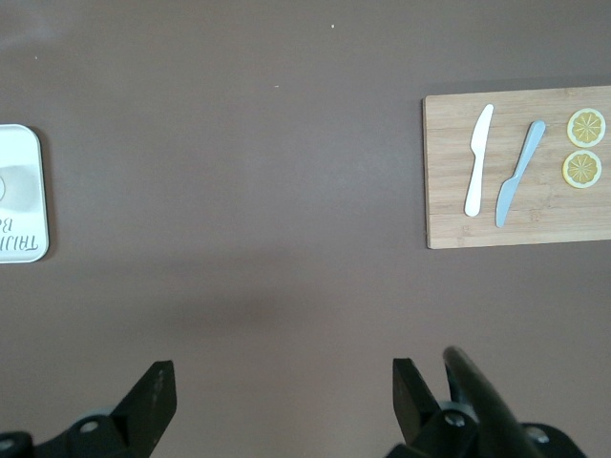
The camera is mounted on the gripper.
Please report the distance between the lens and the surface at column 186, row 292. [centimeters] -> 61 centimetres
Not the pixel distance, the real one: how far is the surface at column 118, row 81 from the surface at column 218, row 345? [centimeters] -> 46 centimetres
The surface at column 460, row 228: less than 100 centimetres from camera? (yes/no) -> yes
So how far away from us is the surface at column 387, row 190 in this picture? [centimeters] -> 59 centimetres
How far is the surface at column 218, row 345 from me, looking through this camera? [centimeters] -> 61 centimetres
camera to the surface at column 270, row 332 distance pls
[centimeters] -> 61 centimetres
